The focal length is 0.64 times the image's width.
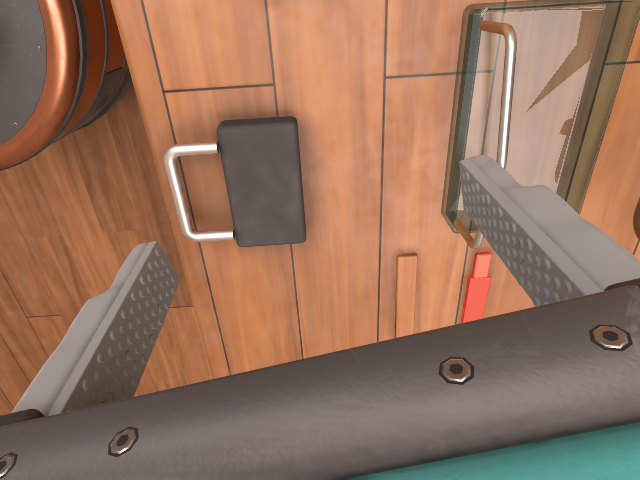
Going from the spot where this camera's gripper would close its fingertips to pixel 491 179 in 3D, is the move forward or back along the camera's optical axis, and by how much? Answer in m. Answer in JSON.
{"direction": "back", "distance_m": 0.028}

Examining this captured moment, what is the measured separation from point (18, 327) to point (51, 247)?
0.420 meters

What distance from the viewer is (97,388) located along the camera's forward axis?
103 mm

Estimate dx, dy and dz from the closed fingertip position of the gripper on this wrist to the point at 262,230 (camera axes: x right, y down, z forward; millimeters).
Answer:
(-60, -5, 308)

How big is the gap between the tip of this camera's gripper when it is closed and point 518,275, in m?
0.072

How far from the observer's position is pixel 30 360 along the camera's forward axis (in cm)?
164.4

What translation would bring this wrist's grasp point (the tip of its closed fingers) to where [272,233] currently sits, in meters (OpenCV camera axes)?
(-0.050, -0.002, 0.310)

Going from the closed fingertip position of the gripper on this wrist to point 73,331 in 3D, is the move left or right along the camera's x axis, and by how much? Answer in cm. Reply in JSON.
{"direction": "left", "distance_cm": 6.5}

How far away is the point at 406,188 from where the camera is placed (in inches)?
18.68

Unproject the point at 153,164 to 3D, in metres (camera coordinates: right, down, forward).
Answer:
(-0.504, -0.229, 1.253)

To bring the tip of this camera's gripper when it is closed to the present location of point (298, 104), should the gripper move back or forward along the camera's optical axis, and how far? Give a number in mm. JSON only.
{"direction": "forward", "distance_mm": 269}

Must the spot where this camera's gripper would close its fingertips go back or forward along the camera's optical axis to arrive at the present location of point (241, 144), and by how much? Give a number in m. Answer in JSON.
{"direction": "forward", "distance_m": 0.257}

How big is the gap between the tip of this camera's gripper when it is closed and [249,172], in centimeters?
28.8

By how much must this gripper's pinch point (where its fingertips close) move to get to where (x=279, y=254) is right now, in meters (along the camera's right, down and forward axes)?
(-0.047, 0.024, 0.360)

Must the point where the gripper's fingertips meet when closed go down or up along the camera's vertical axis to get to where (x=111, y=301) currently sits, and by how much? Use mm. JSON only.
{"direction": "down", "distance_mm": 24}

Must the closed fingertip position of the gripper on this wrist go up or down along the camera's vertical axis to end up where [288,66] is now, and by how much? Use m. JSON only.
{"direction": "up", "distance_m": 0.163}

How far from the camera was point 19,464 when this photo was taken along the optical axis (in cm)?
6.4

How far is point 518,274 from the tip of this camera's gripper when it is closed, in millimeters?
72

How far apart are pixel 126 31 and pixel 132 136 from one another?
91.1cm

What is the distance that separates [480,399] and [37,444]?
0.225 feet
